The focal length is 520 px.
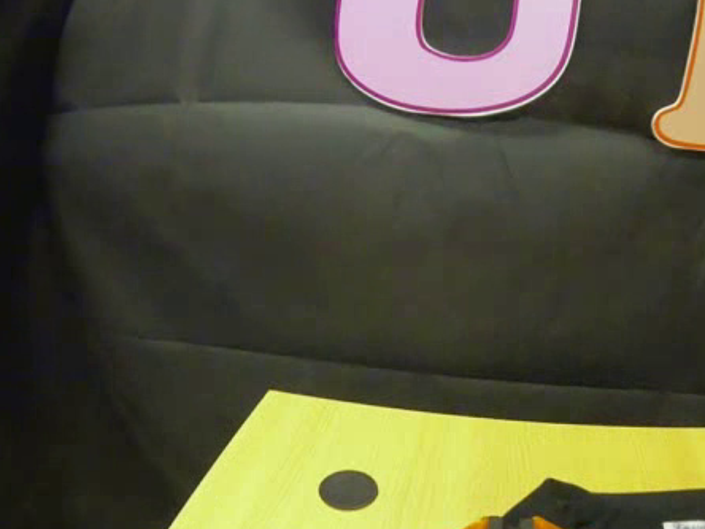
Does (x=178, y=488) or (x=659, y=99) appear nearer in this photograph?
(x=659, y=99)

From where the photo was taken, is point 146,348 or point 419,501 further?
point 146,348

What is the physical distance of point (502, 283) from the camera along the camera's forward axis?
50.9 centimetres

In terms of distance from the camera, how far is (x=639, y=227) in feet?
1.453

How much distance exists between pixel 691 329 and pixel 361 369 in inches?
15.35

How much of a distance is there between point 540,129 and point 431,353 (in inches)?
12.00

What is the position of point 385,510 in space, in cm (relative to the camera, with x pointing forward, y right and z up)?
(35.9, 1.2, -22.1)

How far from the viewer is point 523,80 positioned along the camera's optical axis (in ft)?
1.440

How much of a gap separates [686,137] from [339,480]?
0.490 meters

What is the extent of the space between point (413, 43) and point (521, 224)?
24.1cm

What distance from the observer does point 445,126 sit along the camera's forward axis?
0.474 metres

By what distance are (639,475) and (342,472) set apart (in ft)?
0.876

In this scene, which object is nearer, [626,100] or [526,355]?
[626,100]

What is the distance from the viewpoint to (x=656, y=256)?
446 mm

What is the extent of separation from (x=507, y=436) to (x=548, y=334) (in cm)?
14.5

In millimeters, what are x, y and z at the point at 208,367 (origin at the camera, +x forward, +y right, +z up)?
(651, -201, -150)

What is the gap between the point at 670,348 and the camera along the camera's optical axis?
1.537ft

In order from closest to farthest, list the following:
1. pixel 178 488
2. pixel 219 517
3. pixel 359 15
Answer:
pixel 219 517 < pixel 359 15 < pixel 178 488

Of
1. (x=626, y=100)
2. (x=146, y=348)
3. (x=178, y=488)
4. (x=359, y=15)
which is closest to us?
(x=626, y=100)

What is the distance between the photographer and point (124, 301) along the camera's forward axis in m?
0.659

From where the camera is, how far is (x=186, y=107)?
21.86 inches

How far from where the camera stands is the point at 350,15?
48.1cm

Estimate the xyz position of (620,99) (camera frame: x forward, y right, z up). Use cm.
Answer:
(41.1, 24.6, 18.8)
